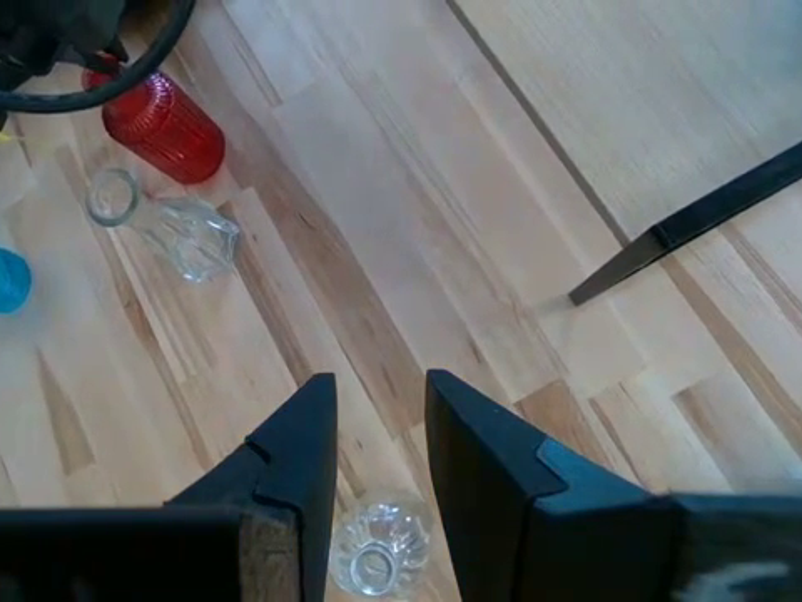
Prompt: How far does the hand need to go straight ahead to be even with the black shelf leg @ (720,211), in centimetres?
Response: About 10.9cm.

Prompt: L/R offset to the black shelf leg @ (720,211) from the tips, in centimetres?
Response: Right by 13.8cm.

